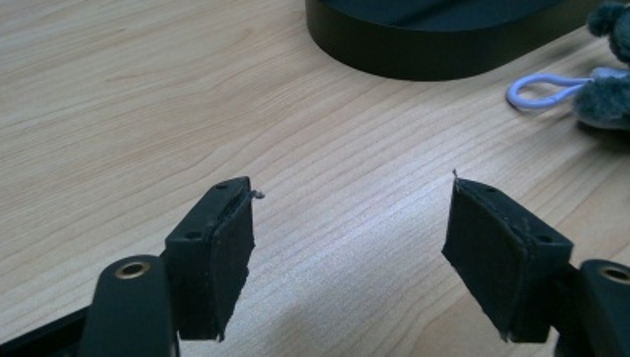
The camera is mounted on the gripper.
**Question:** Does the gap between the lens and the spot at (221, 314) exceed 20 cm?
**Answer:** No

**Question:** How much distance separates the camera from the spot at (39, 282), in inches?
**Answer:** 5.4

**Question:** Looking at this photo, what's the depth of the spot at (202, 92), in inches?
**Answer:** 8.0

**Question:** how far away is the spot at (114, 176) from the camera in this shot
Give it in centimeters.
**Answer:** 16.7

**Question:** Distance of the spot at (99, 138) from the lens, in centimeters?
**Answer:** 18.4

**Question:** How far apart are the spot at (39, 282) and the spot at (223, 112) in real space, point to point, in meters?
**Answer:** 0.111

